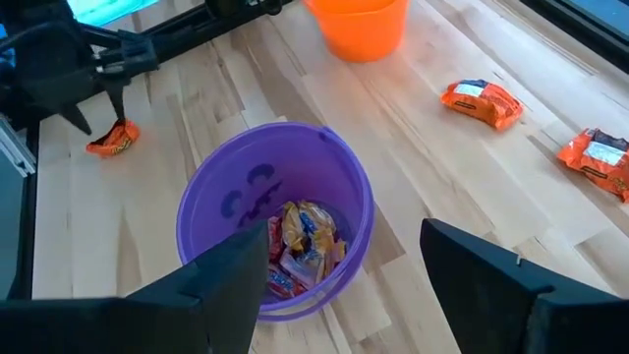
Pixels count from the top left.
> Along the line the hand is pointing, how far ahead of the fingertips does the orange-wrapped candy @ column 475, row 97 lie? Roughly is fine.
10 in
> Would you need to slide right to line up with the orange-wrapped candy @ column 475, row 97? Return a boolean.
true
